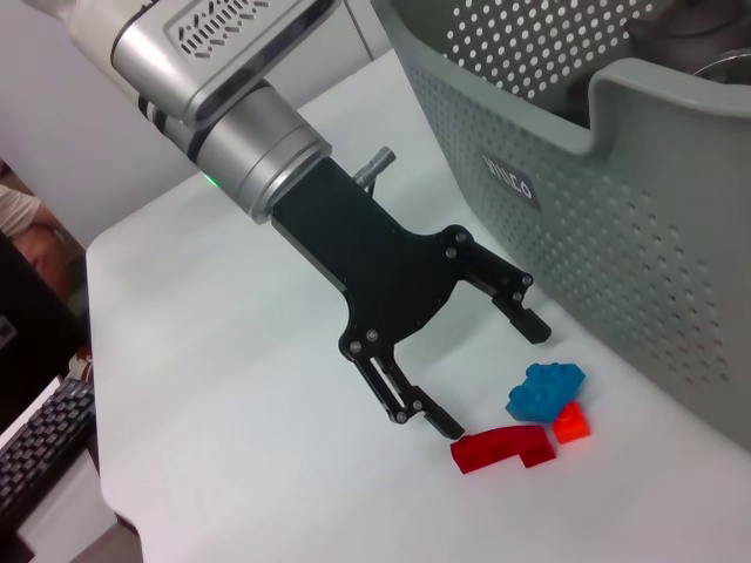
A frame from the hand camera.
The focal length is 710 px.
est. length of the blue block seen at (552,386) ... 37 millimeters.
the blue block seen at (552,386) width, estimated ... 25 millimeters.
distance from the blue block seen at (552,386) to the red block seen at (475,452) ... 49 millimeters.
